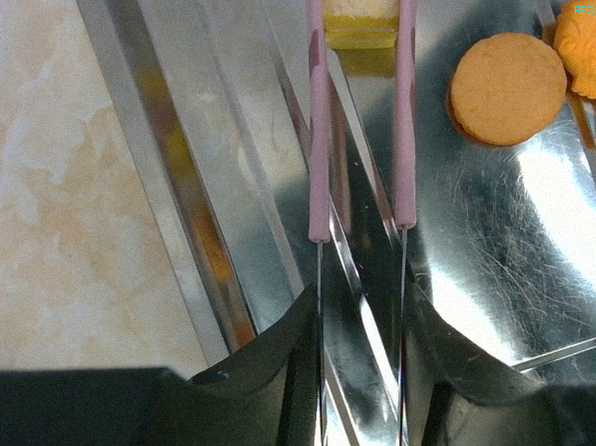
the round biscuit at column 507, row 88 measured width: 1.7 inches
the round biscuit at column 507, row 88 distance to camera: 6.4 inches
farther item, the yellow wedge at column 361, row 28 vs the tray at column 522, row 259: The tray
